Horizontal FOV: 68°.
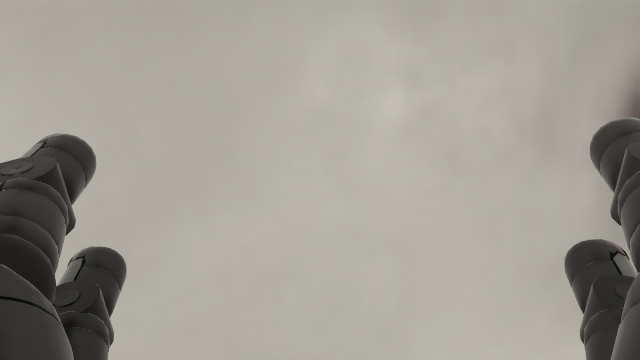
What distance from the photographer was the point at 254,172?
1.453 feet

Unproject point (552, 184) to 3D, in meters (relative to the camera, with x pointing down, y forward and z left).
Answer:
(0.004, 0.440, -0.216)

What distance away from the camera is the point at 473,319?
0.516 m

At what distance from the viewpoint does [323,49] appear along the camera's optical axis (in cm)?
39.0

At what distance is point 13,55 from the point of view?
39.9cm

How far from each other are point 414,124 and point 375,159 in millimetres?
47

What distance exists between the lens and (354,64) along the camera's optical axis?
0.395 metres

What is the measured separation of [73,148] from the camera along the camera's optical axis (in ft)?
0.402

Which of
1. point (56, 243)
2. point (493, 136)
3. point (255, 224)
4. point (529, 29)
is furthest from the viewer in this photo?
point (255, 224)

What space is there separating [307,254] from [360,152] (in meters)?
0.125

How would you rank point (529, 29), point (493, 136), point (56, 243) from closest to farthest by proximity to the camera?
point (56, 243)
point (529, 29)
point (493, 136)

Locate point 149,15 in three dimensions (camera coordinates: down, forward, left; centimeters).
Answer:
(-13.3, 38.2, 13.8)

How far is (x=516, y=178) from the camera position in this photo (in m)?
0.438

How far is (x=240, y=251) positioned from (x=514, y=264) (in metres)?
0.280

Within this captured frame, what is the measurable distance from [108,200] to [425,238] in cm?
31.4

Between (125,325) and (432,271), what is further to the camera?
(125,325)

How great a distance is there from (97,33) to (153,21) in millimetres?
49

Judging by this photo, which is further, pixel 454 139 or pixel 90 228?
pixel 90 228

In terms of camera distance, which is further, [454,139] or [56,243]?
[454,139]

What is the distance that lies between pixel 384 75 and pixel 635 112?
219 mm

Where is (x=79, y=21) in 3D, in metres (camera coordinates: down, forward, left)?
(-0.129, 0.385, 0.196)

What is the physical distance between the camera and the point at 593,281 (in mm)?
123

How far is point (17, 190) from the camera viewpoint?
0.095 meters
